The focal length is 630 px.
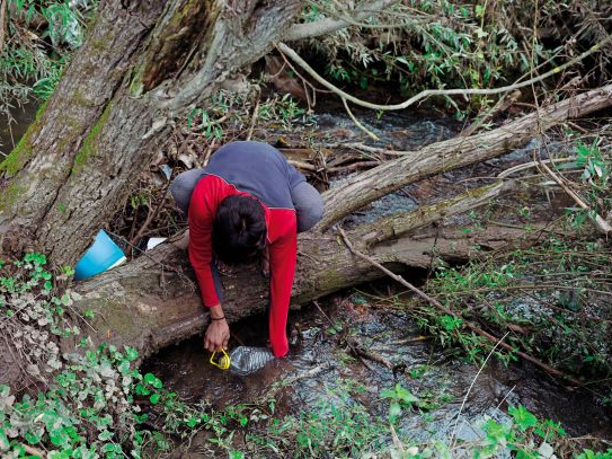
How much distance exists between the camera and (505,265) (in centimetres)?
357

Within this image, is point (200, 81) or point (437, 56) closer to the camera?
point (200, 81)

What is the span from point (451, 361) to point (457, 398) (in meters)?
0.27

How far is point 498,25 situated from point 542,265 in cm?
300

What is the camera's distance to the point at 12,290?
2454mm

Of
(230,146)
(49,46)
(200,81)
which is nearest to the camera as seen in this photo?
(200,81)

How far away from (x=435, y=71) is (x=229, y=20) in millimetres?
3863

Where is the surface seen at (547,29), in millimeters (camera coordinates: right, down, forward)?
(2432, -2011, 6414)

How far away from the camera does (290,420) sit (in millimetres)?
2865

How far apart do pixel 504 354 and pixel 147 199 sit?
7.58 feet

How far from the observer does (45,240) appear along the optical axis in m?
2.60

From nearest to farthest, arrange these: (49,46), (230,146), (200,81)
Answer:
1. (200,81)
2. (230,146)
3. (49,46)

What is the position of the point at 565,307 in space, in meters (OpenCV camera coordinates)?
(1.43, 0.43, 3.50)

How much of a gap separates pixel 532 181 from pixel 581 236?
1.57m

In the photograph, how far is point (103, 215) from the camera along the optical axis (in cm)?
270

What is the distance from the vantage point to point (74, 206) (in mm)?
2598

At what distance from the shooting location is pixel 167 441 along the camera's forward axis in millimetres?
2826

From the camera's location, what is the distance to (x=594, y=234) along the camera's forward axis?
11.8ft

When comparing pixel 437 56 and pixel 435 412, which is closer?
pixel 435 412

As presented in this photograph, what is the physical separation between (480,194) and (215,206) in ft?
6.50

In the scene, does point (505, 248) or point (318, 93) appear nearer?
point (505, 248)

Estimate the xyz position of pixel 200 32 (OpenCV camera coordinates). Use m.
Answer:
(-0.38, -0.71, 2.28)

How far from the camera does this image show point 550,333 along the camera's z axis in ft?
11.8
